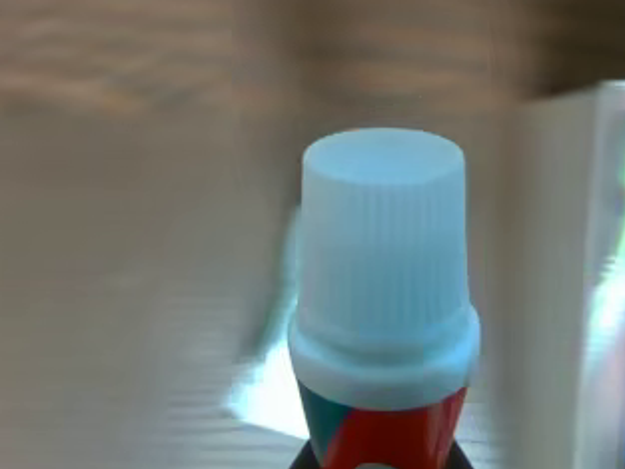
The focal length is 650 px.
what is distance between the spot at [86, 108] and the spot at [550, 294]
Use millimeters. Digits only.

200

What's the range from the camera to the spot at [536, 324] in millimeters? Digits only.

263

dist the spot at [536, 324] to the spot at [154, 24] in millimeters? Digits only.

193

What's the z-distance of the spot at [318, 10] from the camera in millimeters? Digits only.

250

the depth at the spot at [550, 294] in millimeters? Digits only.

262

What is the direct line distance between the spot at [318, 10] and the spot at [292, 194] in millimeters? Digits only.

72

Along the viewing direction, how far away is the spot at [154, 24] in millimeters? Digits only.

254

